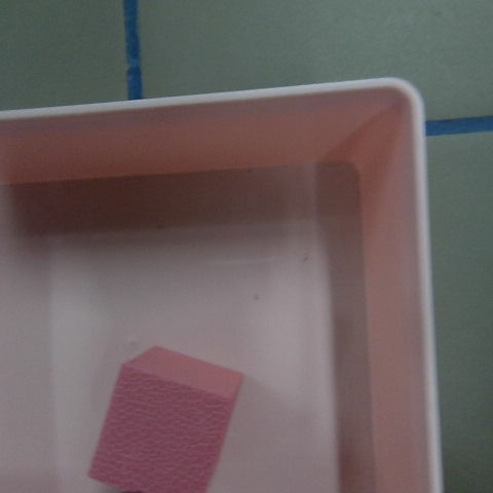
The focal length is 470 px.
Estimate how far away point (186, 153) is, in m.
0.280
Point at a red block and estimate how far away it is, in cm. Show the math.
Position in the image: (160, 442)
Opposite edges: (109, 408), (222, 442)
Apparent size = sqrt((222 - 109)^2 + (442 - 408)^2) = 118 px
True size ≈ 6.2 cm
Depth = focal length * true size / apparent size = 470 * 6.2 / 118 = 24.7 cm
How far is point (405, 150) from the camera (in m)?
0.217
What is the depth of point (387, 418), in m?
0.270
